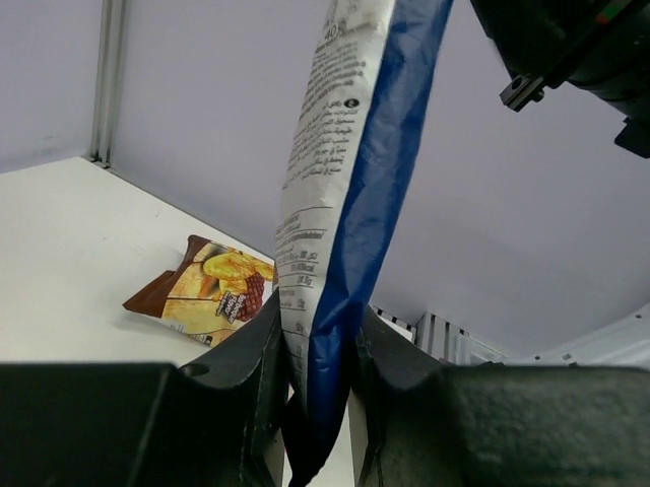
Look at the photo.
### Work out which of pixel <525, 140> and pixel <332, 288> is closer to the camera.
Should be pixel <332, 288>.

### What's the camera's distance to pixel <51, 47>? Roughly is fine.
The depth is 62 cm.

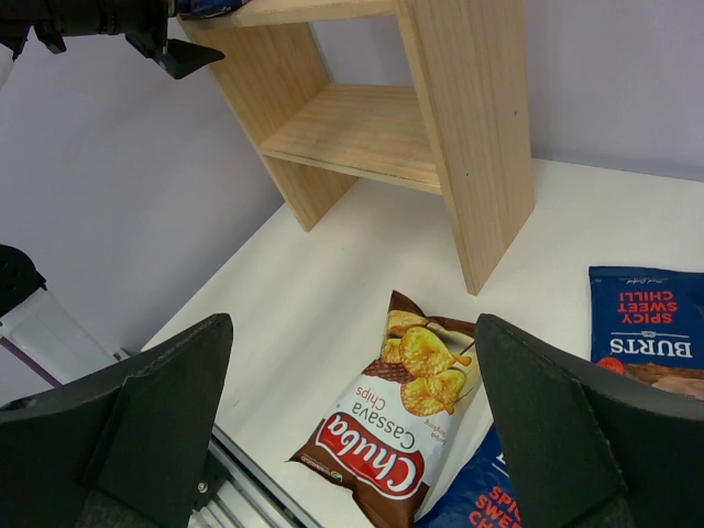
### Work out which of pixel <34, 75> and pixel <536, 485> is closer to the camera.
Should be pixel <536, 485>.

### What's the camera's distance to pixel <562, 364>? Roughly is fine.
The depth is 10 cm.

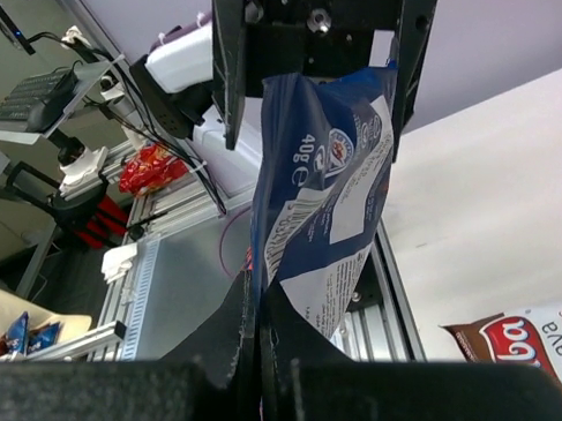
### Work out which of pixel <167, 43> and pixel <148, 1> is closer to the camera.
Should be pixel <167, 43>.

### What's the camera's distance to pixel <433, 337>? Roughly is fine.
The depth is 58 cm.

